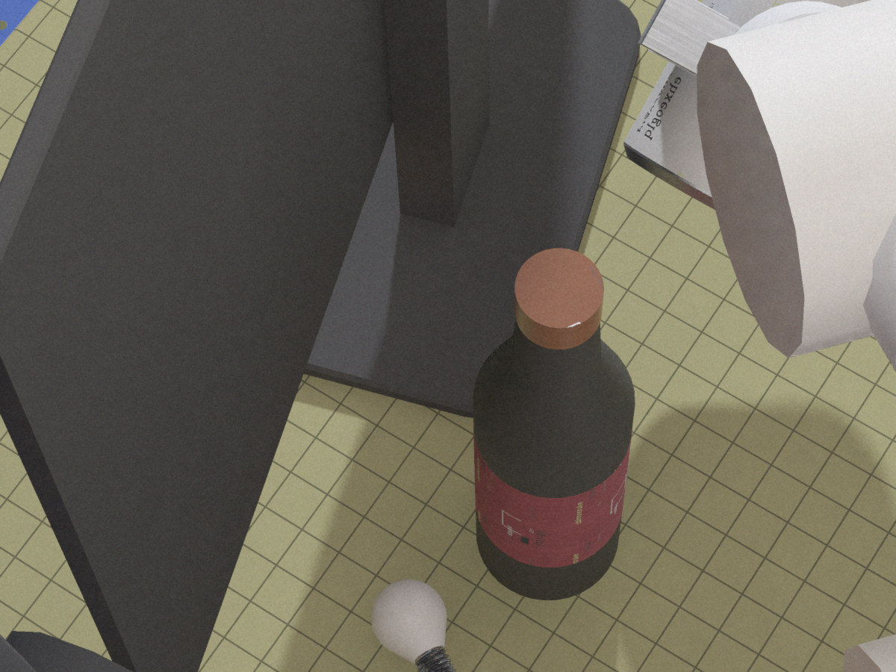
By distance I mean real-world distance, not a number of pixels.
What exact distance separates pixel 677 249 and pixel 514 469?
221mm

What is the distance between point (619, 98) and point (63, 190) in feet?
1.750

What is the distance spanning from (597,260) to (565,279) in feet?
0.865

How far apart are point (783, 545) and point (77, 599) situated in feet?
0.968

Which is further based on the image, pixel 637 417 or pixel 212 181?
pixel 637 417

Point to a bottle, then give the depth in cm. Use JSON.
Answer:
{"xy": [552, 435], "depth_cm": 89.6}

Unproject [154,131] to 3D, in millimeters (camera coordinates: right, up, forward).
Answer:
(-81, 57, 693)

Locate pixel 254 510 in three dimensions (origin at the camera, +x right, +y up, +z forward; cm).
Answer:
(-7.5, -6.7, 96.4)

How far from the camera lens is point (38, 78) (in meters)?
1.148

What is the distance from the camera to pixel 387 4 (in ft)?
3.118

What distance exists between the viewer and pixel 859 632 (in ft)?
3.371

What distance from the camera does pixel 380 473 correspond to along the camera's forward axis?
1.062 m

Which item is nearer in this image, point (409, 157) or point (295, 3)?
point (295, 3)

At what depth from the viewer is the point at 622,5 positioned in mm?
1147

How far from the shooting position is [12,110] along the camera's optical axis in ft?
3.745

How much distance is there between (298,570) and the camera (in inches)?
41.09

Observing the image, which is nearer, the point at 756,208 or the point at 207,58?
the point at 207,58

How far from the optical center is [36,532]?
1053 mm
